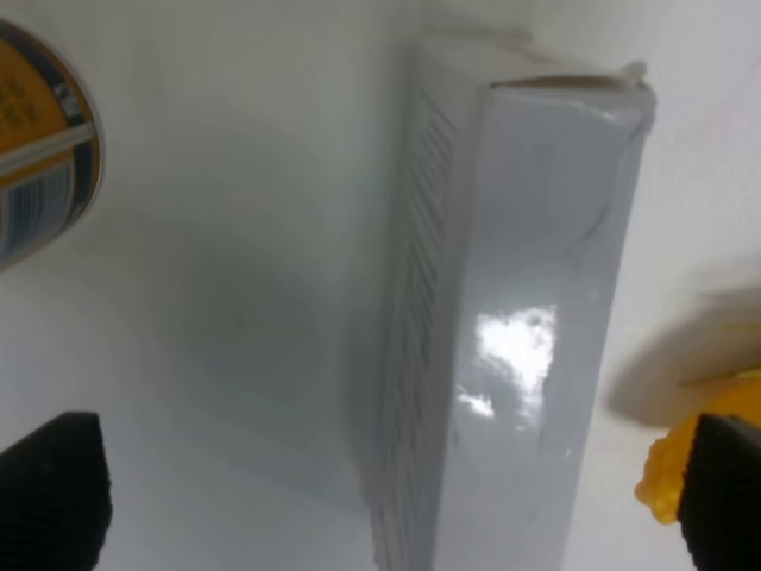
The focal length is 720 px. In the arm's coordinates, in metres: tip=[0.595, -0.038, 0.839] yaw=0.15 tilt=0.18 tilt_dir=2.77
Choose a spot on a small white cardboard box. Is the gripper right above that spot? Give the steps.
Small white cardboard box: at (527, 142)
Going straight down, the gripper lands at: (414, 382)
Gap right in the image ≈ 0.018 m
Gap up in the image ≈ 0.052 m
Image right, in the arm's axes = (cos(yaw), sin(yaw)) = (cos(0.15), sin(0.15)) = (0.989, 0.149)
Image up, in the arm's axes = (-sin(yaw), cos(yaw)) = (-0.149, 0.989)
Move = gap right · image right + gap up · image up = 0.018 · (0.989, 0.149) + 0.052 · (-0.149, 0.989) = (0.010, 0.054) m
Goal = tip + move = (0.595, -0.038) + (0.010, 0.054) = (0.605, 0.016) m
Length of the move = √(0.010² + 0.054²) = 0.055 m
Lined up (within 0.02 m)? 0.055 ≥ 0.02, so no
